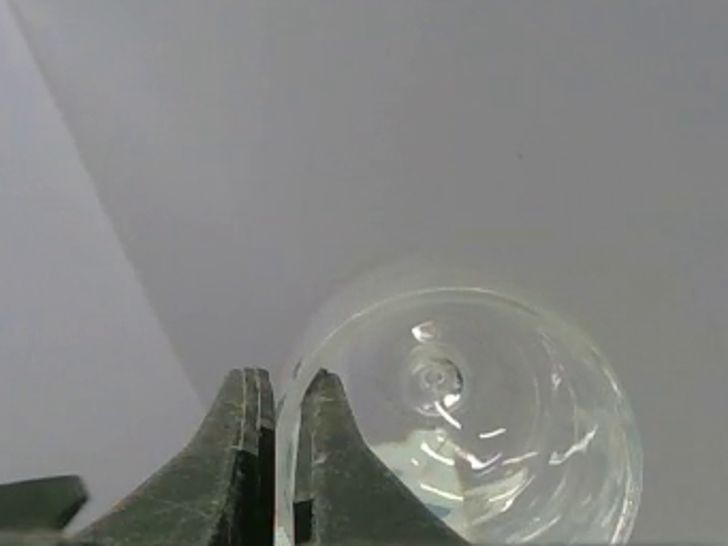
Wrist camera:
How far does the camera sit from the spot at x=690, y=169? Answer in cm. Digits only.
59.3
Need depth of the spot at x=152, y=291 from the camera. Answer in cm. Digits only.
103.1
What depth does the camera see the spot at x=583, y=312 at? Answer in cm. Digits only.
68.7
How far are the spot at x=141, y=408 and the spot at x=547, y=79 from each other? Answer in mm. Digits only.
637
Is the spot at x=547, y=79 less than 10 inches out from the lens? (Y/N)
N.
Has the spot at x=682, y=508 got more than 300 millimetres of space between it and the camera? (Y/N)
Y.
